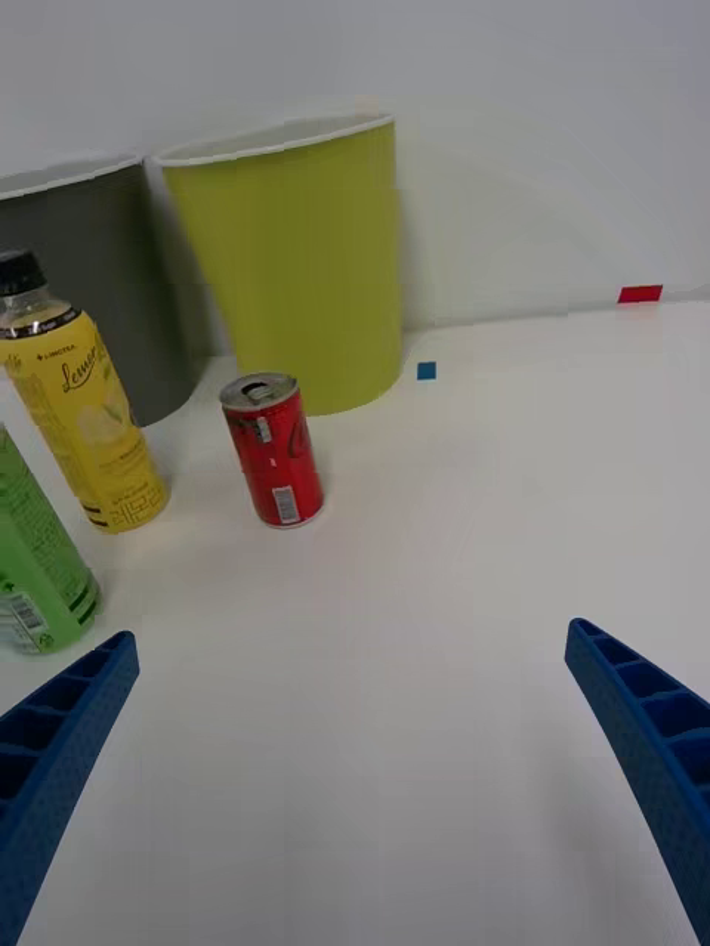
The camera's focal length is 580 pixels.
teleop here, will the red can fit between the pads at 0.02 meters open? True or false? false
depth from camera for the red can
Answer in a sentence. From the viewpoint of this photo, the red can is 0.382 meters away.
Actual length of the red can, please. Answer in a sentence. The real-world length of the red can comes to approximately 0.111 meters.
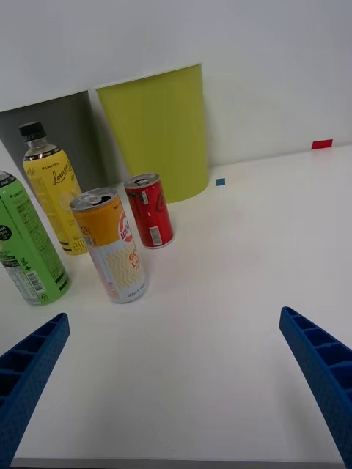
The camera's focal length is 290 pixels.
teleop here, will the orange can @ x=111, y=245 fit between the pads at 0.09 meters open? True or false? true
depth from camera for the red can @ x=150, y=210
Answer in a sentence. From the viewpoint of this photo, the red can @ x=150, y=210 is 0.409 meters away.
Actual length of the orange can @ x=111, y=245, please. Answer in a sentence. The real-world length of the orange can @ x=111, y=245 comes to approximately 0.140 meters.
